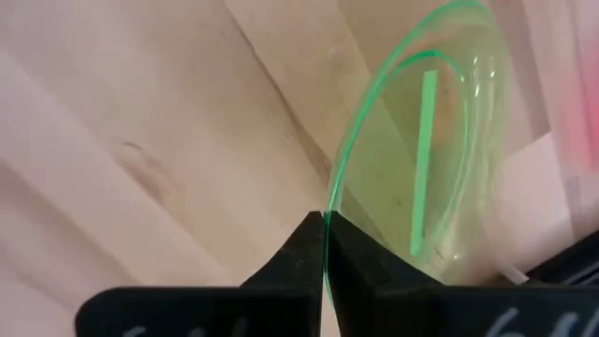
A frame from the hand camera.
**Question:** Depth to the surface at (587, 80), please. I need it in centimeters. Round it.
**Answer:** roughly 19 cm

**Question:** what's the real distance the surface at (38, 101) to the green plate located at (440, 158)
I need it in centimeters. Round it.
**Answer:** roughly 22 cm

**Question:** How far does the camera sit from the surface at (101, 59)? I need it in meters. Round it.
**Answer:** roughly 0.14 m

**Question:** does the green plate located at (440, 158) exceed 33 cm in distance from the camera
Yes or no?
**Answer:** no

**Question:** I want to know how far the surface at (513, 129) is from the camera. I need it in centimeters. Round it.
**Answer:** roughly 19 cm

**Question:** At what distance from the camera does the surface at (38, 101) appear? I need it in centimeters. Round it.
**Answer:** roughly 14 cm

